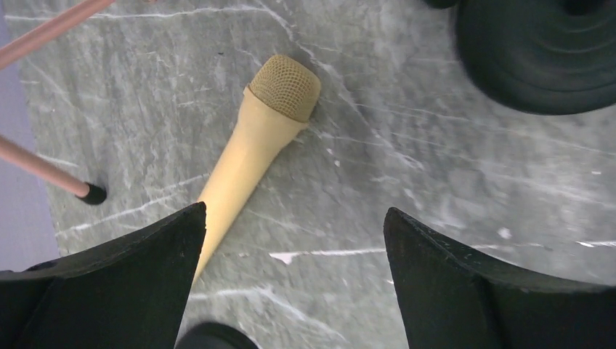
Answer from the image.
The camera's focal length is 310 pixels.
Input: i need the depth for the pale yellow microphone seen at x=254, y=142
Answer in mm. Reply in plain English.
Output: The distance between the camera and the pale yellow microphone seen at x=254, y=142 comes out to 212 millimeters.
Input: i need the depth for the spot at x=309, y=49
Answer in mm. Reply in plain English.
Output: The distance between the camera and the spot at x=309, y=49 comes out to 232 millimeters.
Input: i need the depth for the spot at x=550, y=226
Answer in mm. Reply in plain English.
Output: The distance between the camera and the spot at x=550, y=226 comes out to 196 millimeters.
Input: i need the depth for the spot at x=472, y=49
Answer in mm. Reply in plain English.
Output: The distance between the camera and the spot at x=472, y=49 comes out to 187 millimeters.
